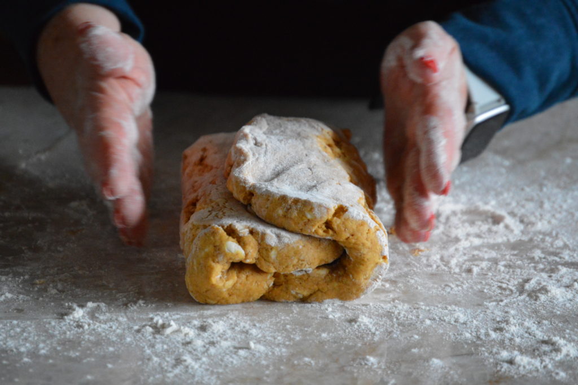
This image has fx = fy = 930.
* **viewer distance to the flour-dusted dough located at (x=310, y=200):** 24.1 in
